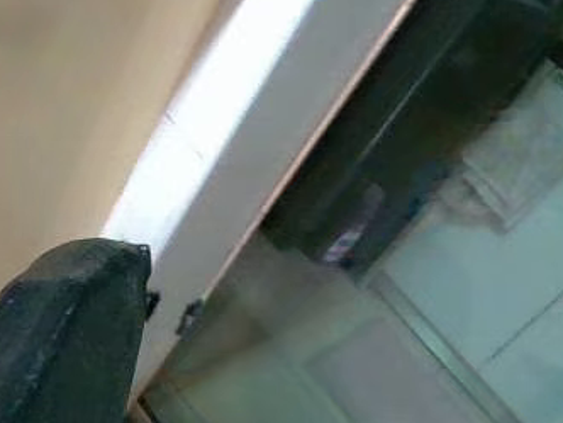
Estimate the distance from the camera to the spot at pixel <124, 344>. 0.091 meters
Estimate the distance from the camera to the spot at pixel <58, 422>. 0.070 meters
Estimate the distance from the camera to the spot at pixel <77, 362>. 0.074 meters
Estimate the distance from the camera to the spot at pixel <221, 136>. 0.630 meters
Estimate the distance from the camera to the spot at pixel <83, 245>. 0.092 meters
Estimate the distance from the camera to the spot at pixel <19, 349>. 0.068 meters
